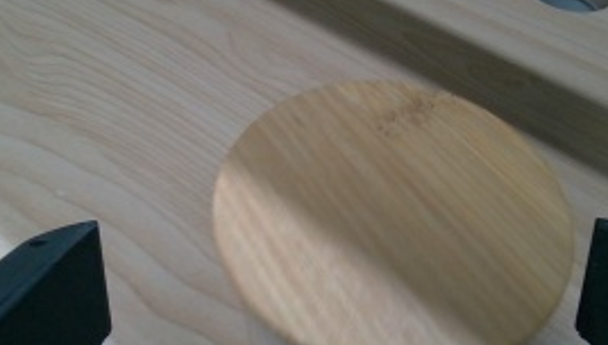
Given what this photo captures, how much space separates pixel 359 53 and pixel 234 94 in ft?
0.251

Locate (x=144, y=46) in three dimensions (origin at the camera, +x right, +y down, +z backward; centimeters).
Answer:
(-9.2, -7.2, -28.6)

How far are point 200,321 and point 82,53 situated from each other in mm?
178

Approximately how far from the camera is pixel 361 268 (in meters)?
0.101

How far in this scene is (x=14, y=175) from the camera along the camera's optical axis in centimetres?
22.9

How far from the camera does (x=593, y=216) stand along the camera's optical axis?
8.82 inches

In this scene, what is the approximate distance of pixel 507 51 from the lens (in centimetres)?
29.2

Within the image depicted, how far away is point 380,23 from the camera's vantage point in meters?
0.304

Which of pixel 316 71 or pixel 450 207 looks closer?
pixel 450 207

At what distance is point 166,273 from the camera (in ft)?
0.663

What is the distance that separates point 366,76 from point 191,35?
106mm

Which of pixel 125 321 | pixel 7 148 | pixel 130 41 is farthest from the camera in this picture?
pixel 130 41

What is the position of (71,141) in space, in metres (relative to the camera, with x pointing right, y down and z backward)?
(-0.115, -0.015, -0.242)

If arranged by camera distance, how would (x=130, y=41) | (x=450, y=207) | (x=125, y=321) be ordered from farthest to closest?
(x=130, y=41) > (x=125, y=321) > (x=450, y=207)

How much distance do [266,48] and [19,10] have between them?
0.157 metres

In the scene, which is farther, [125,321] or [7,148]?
[7,148]

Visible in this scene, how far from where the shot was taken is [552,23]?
0.307m

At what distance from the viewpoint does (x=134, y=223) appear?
0.216 m

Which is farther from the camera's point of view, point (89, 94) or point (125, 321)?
point (89, 94)

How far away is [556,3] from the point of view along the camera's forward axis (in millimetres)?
324

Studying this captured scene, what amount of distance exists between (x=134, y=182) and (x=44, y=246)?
0.509 feet

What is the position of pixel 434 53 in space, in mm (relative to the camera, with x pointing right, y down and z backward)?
(75, -68, -289)

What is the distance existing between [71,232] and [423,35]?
259 millimetres
